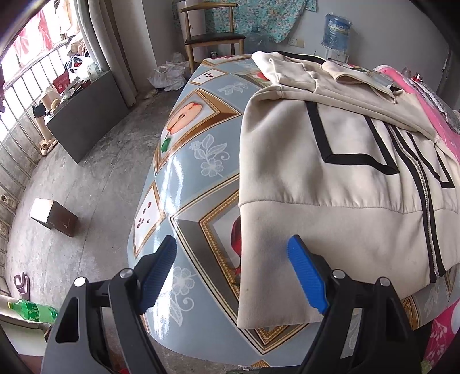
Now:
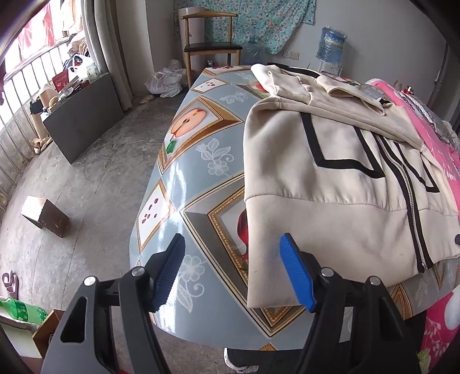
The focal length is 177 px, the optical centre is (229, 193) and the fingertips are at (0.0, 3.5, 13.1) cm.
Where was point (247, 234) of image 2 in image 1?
[241, 246]
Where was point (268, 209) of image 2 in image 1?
[265, 218]
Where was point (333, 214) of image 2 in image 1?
[340, 220]
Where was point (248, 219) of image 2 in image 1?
[242, 228]
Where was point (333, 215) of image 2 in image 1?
[339, 222]
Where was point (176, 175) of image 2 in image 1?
[168, 177]
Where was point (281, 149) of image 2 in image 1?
[282, 144]
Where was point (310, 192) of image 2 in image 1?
[315, 194]
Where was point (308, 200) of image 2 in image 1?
[311, 204]
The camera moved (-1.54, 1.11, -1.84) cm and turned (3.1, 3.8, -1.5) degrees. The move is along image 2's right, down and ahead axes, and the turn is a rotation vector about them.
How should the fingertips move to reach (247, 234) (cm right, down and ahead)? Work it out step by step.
Same point in image 1: (241, 246)
Lens distortion: small
With the camera's turn undone = (241, 246) rotated by (-3.1, -3.8, 1.5) degrees = (228, 257)
Disparity in y = 257 - 234 = 23 px
Pixels from centre = 257 - 193 = 64 px
Depth = (focal length * move down - pixels from centre * move ahead) / disparity = (177 * 1.11 - 64 * (-1.84)) / 23 = (196.47 - (-117.76)) / 23 = 314.23 / 23 = 13.7 cm
Right of the camera = (x - centre x) * depth / focal length = (247 - 229) * 13.7 / 177 = 1.4 cm
Down from the camera = (y - centre y) * depth / focal length = (234 - 193) * 13.7 / 177 = 3.2 cm
Offset = (right, down, depth) - fingertips = (1.4, 3.2, 13.7) - (0.0, 3.5, 13.1) = (1.4, -0.3, 0.6) cm
Between the fingers? maybe
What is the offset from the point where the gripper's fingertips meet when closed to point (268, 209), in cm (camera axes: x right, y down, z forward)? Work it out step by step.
Same point in image 1: (265, 218)
Lens distortion: small
With the camera's turn undone = (265, 218) rotated by (-3.1, -3.8, 1.5) degrees = (252, 228)
Disparity in y = 228 - 209 = 19 px
Pixels from centre = 228 - 193 = 35 px
Depth = (focal length * move down - pixels from centre * move ahead) / disparity = (177 * 1.11 - 35 * (-1.84)) / 19 = (196.47 - (-64.4)) / 19 = 260.87 / 19 = 13.7 cm
Right of the camera = (x - centre x) * depth / focal length = (268 - 229) * 13.7 / 177 = 3.0 cm
Down from the camera = (y - centre y) * depth / focal length = (209 - 193) * 13.7 / 177 = 1.2 cm
Offset = (right, down, depth) - fingertips = (3.0, 1.2, 13.7) - (0.0, 3.5, 13.1) = (3.0, -2.3, 0.6) cm
Between the fingers? no
